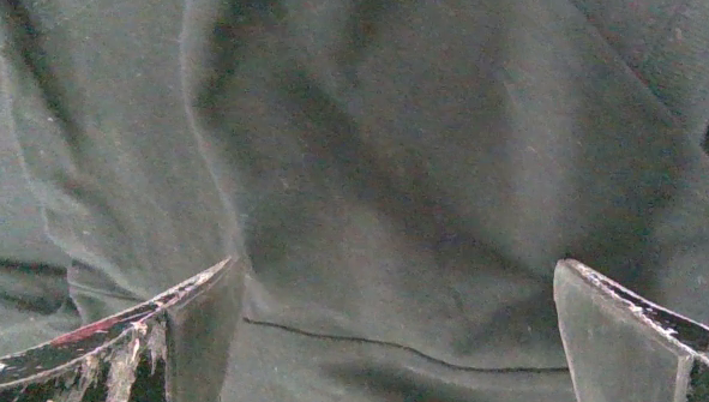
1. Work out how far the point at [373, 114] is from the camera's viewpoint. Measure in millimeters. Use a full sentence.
As far as I can tell, the point at [373, 114] is 144 millimetres from the camera.
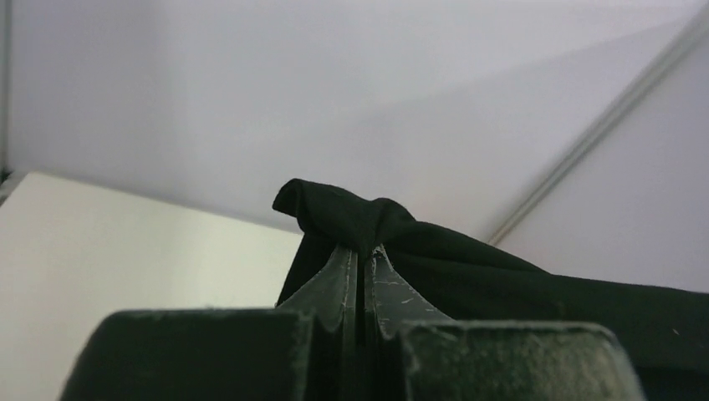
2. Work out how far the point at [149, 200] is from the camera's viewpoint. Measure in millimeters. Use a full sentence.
As far as I can tell, the point at [149, 200] is 766 millimetres from the camera.
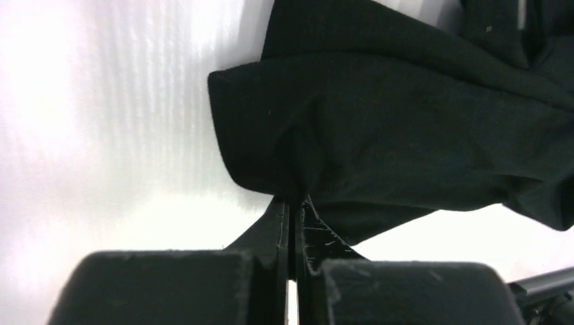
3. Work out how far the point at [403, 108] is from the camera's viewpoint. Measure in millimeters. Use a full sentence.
As far as I can tell, the point at [403, 108] is 161 millimetres from the camera.
